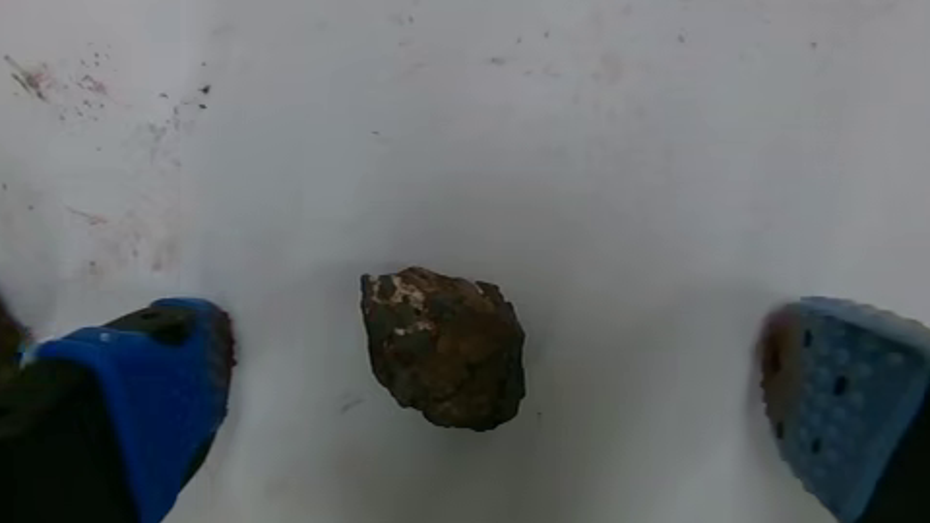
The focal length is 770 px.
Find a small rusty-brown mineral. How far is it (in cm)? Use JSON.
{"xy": [446, 345], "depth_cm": 9.8}
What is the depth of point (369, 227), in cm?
11.1
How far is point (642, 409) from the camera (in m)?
0.124
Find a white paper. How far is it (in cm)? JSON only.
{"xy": [622, 90], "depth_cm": 10.3}
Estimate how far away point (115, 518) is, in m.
0.091
